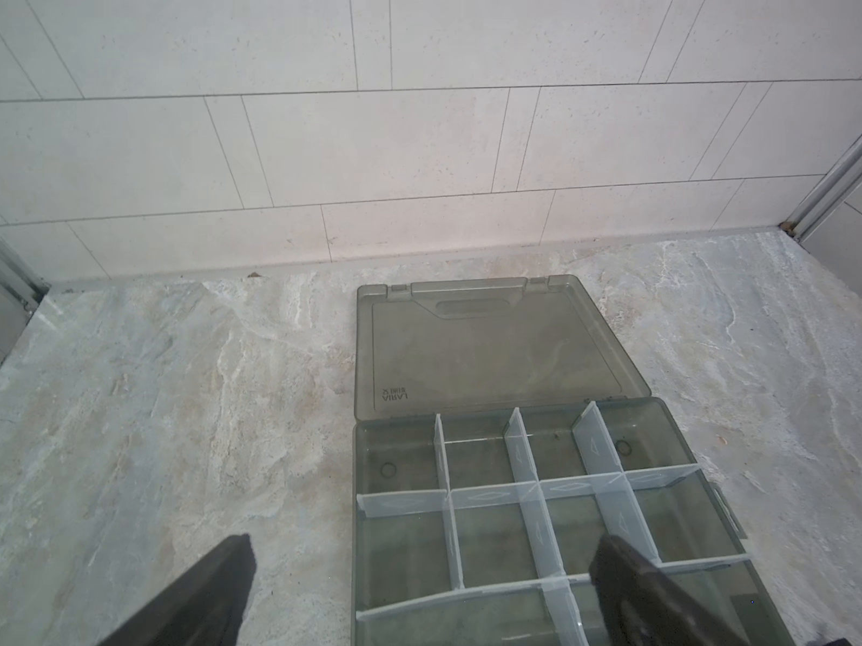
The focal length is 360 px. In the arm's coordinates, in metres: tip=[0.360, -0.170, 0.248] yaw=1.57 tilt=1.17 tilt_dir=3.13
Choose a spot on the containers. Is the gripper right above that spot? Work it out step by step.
Containers: at (489, 539)
Where the gripper would land: (413, 626)
Error right in the image: about 0.065 m
Error up in the image: about 0.057 m
Image right, in the arm's axes = (cos(yaw), sin(yaw)) = (cos(1.57), sin(1.57)) = (0.001, 1.000)
Image up, in the arm's axes = (-sin(yaw), cos(yaw)) = (-1.000, 0.001)
Move = error right * image right + error up * image up = 0.065 * (0.001, 1.000) + 0.057 * (-1.000, 0.001) = (-0.057, 0.065) m
New position = tip + move = (0.360, -0.170) + (-0.057, 0.065) = (0.303, -0.105) m
Distance to move = sqrt((-0.057)^2 + 0.065^2) = 0.086 m
Lined up (within 0.02 m)? 0.086 >= 0.02, so no
